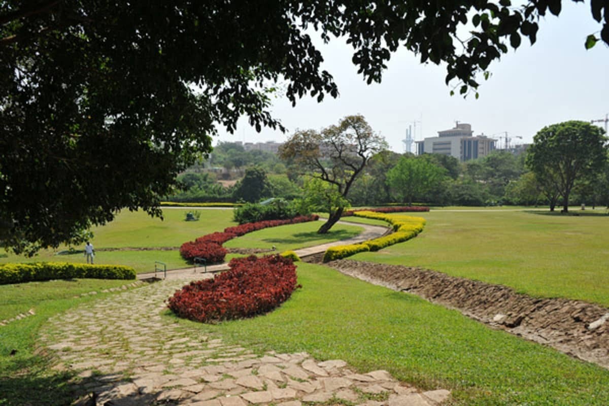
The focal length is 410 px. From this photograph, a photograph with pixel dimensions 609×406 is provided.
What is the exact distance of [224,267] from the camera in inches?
829

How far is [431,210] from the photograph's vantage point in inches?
2019

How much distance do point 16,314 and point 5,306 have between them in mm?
1166

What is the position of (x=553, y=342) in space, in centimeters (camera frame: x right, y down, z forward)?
(481, 269, 797)

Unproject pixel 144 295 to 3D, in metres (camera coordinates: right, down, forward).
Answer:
(-4.94, 2.85, 12.73)

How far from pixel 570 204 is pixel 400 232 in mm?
49286

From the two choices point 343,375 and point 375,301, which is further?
point 375,301

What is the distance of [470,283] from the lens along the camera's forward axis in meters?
12.2

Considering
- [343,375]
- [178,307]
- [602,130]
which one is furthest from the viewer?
[602,130]

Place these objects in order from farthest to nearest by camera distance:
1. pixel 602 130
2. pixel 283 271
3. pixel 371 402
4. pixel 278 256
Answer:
pixel 602 130, pixel 278 256, pixel 283 271, pixel 371 402

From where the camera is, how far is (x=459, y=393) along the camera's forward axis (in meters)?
4.77

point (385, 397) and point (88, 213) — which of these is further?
point (88, 213)

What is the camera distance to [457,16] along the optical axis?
11.9 ft

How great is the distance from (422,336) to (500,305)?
3.97 meters

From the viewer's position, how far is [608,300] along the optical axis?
8.72 metres

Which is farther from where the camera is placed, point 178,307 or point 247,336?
point 178,307

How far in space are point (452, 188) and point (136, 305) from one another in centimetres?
5990

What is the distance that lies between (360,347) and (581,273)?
28.6 ft

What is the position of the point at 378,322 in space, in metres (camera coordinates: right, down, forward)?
(1.55, 2.50, 8.67)

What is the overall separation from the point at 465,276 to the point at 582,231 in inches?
668

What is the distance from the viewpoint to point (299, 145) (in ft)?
99.3

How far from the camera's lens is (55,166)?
5.03m

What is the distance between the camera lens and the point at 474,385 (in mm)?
5074
